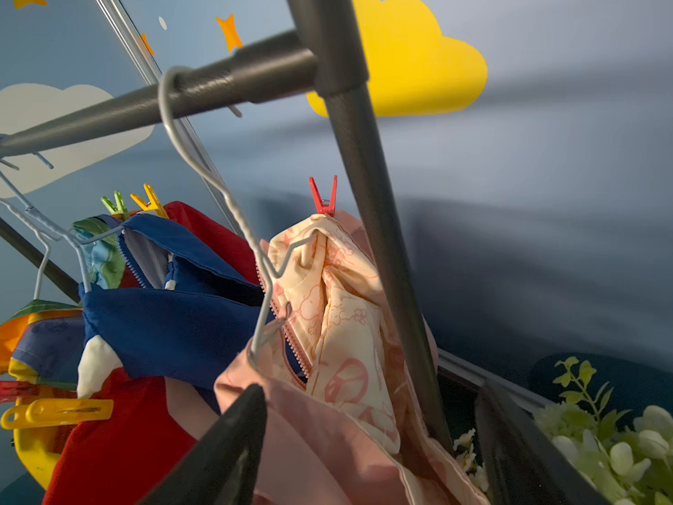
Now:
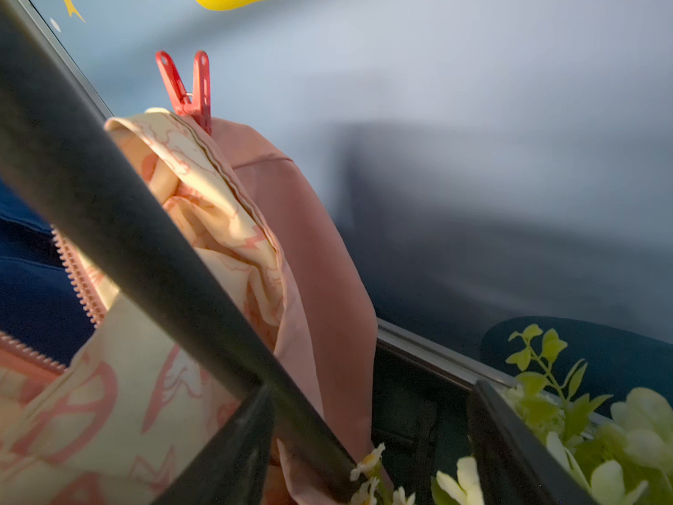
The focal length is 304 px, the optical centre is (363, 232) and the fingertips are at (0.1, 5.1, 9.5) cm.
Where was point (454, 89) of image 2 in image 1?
[507, 185]
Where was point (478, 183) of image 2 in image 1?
[524, 246]
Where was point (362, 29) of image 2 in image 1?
[439, 144]
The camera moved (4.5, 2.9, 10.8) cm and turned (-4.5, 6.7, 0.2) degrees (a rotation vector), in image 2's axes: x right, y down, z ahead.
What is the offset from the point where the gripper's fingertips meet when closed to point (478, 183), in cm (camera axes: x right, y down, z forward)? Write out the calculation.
In image 1: (524, 246)
Lens distortion: small, but non-square pixels can throw off triangulation
Depth ≈ 27.7 cm
Right of the camera ≈ 10.4 cm
Down from the camera ≈ -4.1 cm
From the fingertips = (right, down, depth) − fingertips = (10.4, -4.1, 27.7) − (0.1, 5.1, 9.5) = (10.3, -9.2, 18.2) cm
Between the fingers? no
